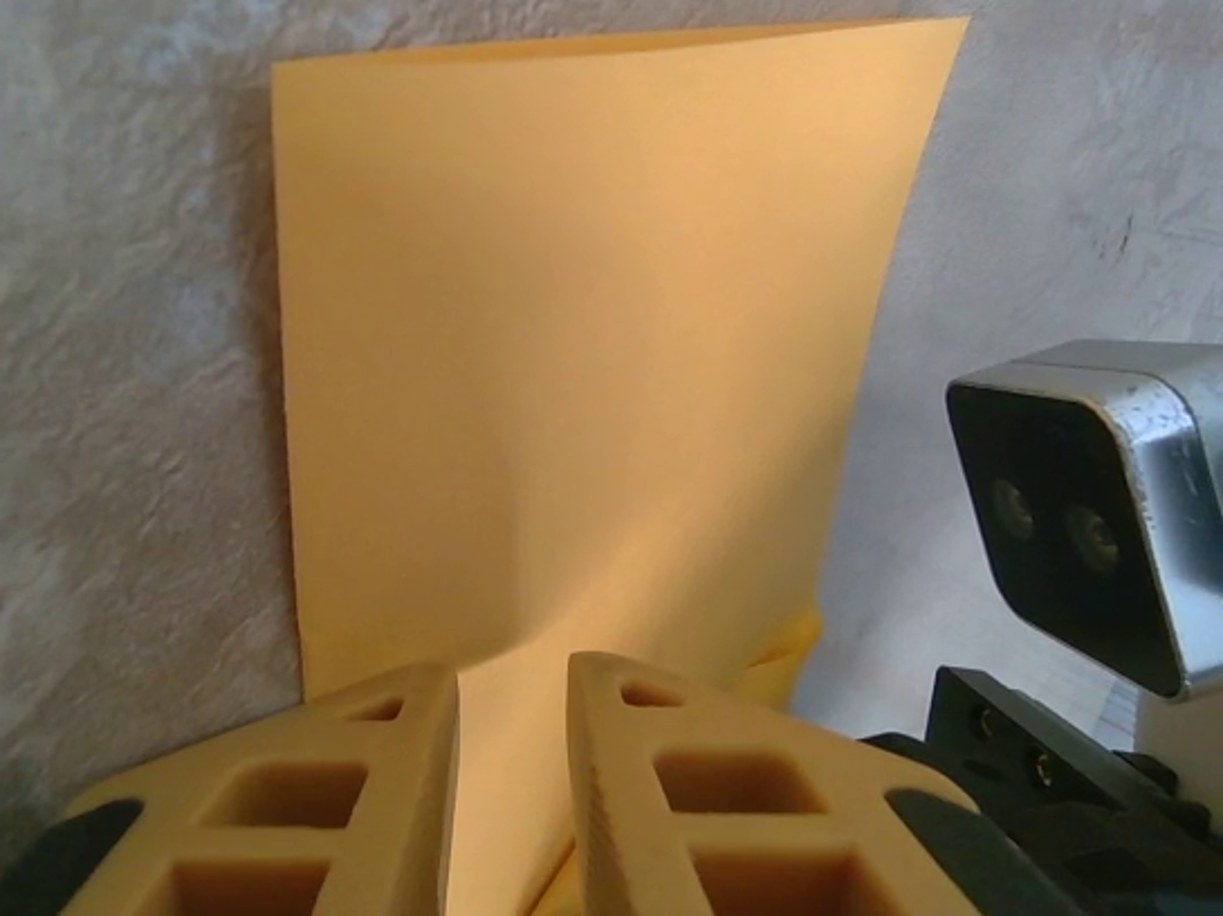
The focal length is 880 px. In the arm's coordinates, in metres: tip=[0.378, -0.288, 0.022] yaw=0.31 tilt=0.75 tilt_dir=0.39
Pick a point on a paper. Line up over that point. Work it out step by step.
Paper: pixel (595, 313)
Spot straight below the gripper: (480, 675)
Gap right in the image ≈ 0.014 m
Gap up in the image ≈ 0.040 m
Image right, in the arm's axes = (cos(yaw), sin(yaw)) = (cos(0.31), sin(0.31)) = (0.952, 0.305)
Image up, in the arm's axes = (-sin(yaw), cos(yaw)) = (-0.305, 0.952)
Move = gap right × image right + gap up × image up = 0.014 × (0.952, 0.305) + 0.040 × (-0.305, 0.952) = (0.001, 0.042) m
Target = tip + move = (0.378, -0.288) + (0.001, 0.042) = (0.379, -0.246) m
Distance to move = √(0.001² + 0.042²) = 0.042 m
Lined up already (within 0.02 m)? 0.042 ≥ 0.02, so no
